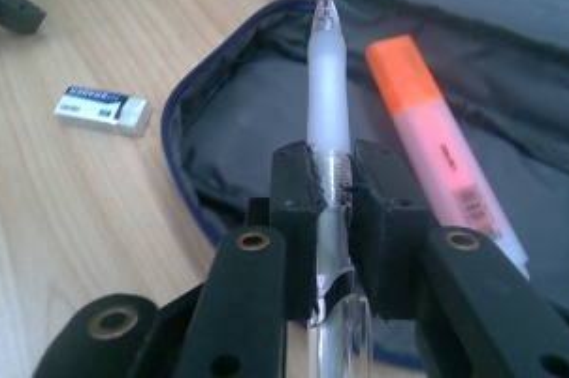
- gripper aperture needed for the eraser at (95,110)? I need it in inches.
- roughly 0.8 in
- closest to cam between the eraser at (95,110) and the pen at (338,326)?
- The nearer one is the pen.
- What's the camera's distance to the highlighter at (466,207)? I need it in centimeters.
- Somewhere near 16.1 cm.
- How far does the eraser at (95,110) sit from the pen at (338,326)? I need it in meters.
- About 0.169 m, straight-line.
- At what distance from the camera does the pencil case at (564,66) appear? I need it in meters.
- I'd say 0.188 m.
